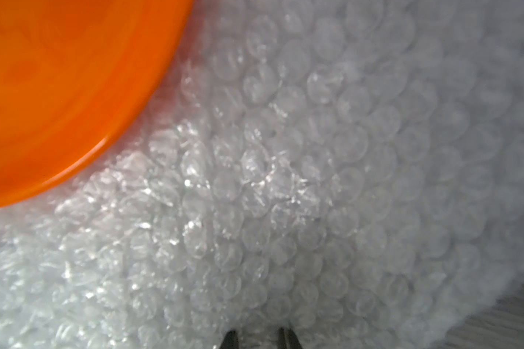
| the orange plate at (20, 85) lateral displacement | Left by 0.073 m. |
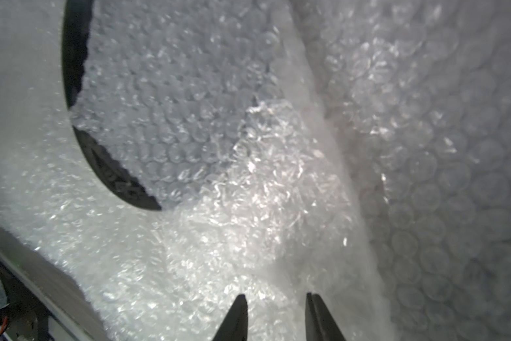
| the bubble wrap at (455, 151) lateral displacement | Right by 0.057 m. |
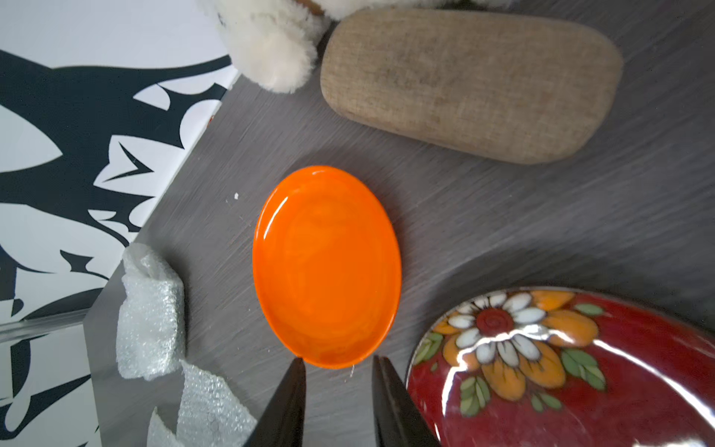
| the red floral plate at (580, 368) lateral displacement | Right by 0.113 m. |
